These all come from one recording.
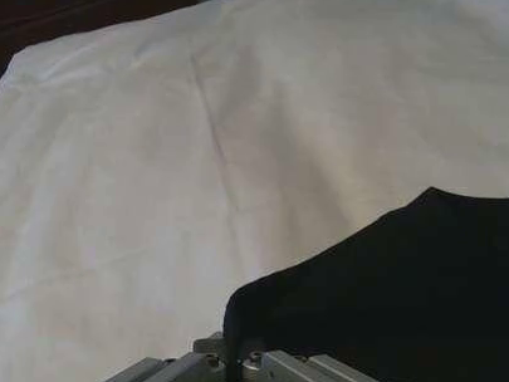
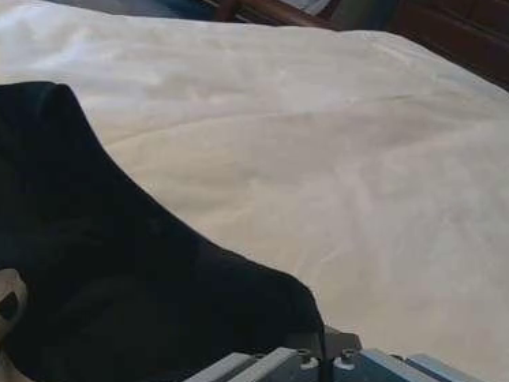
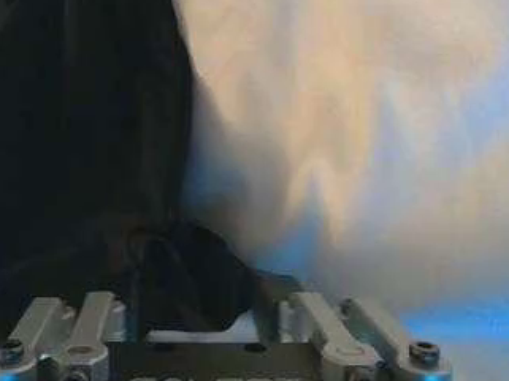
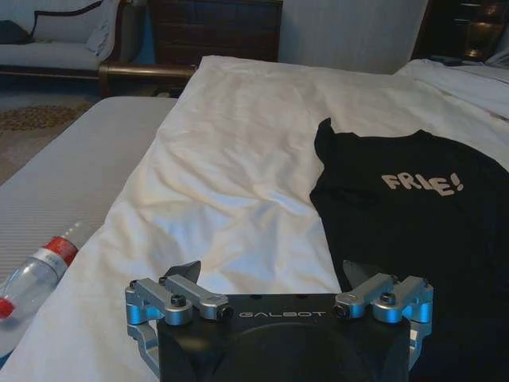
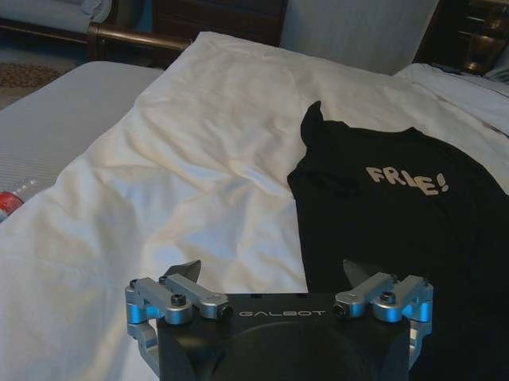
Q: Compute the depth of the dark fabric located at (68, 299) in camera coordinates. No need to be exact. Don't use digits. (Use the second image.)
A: Twenty-seven centimetres.
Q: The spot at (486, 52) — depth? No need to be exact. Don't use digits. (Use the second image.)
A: Two hundred sixty-five centimetres.
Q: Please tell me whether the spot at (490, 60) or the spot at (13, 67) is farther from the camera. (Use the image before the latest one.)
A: The spot at (13, 67).
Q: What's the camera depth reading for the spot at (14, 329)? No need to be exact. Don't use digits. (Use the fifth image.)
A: Twenty-four centimetres.
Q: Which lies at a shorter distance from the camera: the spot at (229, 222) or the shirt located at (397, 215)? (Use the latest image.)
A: The spot at (229, 222).
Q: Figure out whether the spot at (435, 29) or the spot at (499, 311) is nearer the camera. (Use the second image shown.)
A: The spot at (499, 311).
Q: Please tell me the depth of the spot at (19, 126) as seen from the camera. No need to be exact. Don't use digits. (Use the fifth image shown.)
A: Eighty-nine centimetres.
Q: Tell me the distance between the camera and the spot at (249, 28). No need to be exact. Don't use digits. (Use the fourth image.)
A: Two hundred seventy-six centimetres.
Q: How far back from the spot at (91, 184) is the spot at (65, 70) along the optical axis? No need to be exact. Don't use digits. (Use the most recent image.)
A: Two hundred seven centimetres.
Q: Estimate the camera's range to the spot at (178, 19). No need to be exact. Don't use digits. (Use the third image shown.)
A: Twenty-six centimetres.
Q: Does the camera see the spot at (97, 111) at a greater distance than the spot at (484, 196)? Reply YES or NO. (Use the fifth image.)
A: YES.
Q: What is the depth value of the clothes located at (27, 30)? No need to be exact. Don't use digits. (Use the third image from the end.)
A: Twenty-seven centimetres.
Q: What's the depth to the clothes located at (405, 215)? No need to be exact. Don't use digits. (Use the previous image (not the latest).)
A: Fifty-five centimetres.
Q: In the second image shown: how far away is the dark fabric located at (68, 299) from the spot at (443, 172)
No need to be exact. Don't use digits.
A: Forty-eight centimetres.
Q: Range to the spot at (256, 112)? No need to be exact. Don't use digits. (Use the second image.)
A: Fifty-nine centimetres.
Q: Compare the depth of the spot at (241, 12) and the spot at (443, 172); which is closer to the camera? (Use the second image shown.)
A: The spot at (443, 172).
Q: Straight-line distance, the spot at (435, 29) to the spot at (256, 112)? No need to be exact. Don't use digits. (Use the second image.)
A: Two hundred fifty-one centimetres.
